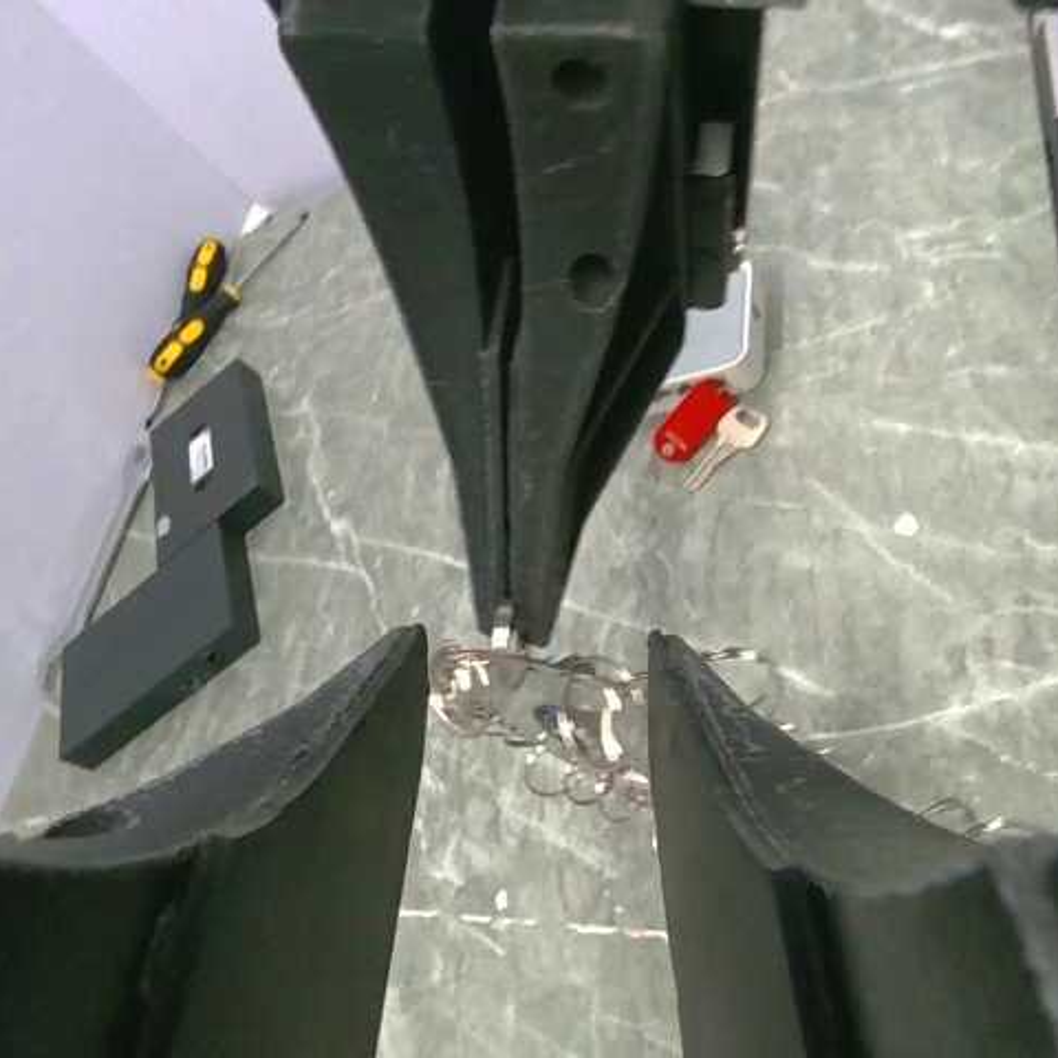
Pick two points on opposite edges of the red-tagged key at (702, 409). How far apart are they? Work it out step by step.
Actual size ≈ 4.8 cm
Edges: (664, 458), (724, 384)
Size in the image = √((724 - 664)² + (458 - 384)²) = 95 px
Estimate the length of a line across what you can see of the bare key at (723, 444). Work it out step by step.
Actual size ≈ 5.0 cm
Edges: (686, 482), (757, 412)
Size in the image = √((757 - 686)² + (482 - 412)²) = 100 px
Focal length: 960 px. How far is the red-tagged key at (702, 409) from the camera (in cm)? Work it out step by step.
Distance from the camera = focal length × actual size / size in the image = 960 × 4.8 / 95 = 48.5 cm
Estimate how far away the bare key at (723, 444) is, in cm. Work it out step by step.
Distance from the camera = focal length × actual size / size in the image = 960 × 5.0 / 100 = 48.0 cm
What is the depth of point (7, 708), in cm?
69.8
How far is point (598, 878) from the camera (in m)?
0.409
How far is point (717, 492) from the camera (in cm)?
47.3
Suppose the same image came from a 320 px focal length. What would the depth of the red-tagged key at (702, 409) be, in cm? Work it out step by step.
Distance from the camera = focal length × actual size / size in the image = 320 × 4.8 / 95 = 16.2 cm
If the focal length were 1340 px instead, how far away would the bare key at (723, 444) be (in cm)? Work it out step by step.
Distance from the camera = focal length × actual size / size in the image = 1340 × 5.0 / 100 = 67.0 cm
